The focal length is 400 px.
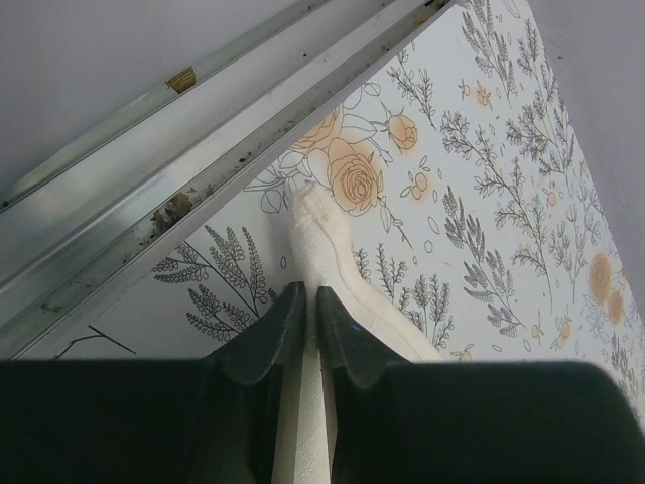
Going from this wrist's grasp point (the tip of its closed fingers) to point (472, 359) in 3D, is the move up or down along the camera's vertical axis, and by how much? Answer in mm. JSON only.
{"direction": "down", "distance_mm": 45}

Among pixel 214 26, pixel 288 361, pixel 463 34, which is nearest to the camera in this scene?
pixel 288 361

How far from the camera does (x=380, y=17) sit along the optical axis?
0.200 metres

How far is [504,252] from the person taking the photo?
23.3 centimetres

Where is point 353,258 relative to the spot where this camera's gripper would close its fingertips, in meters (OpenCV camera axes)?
(0.017, -0.013, 0.013)

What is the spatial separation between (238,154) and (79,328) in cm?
8.4

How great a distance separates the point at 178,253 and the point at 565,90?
0.287 meters

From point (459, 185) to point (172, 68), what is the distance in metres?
0.151

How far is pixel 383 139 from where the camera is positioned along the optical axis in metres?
0.179

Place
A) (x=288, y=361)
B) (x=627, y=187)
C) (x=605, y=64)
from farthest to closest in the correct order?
1. (x=627, y=187)
2. (x=605, y=64)
3. (x=288, y=361)

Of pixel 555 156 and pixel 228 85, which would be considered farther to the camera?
pixel 555 156

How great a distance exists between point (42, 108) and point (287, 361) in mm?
132

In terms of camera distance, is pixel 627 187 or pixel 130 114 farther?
pixel 627 187

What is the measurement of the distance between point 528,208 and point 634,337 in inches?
8.29

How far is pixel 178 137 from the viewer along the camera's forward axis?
165 mm

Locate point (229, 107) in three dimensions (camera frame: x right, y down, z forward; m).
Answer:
(-0.038, -0.062, 0.178)

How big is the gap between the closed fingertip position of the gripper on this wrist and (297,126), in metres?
0.071

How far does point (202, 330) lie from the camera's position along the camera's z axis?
0.441 ft

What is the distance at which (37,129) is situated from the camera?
0.472 ft

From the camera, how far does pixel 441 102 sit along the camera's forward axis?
20.2cm

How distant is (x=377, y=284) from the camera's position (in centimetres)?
17.8

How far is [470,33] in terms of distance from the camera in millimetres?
214

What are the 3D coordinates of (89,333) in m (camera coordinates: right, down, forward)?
(-0.067, 0.026, 0.116)

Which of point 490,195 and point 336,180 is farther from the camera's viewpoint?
point 490,195

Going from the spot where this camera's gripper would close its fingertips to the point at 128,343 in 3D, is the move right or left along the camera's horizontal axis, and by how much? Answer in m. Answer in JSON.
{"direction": "left", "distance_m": 0.056}

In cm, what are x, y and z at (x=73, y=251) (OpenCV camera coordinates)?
(-7.9, 0.2, 12.8)
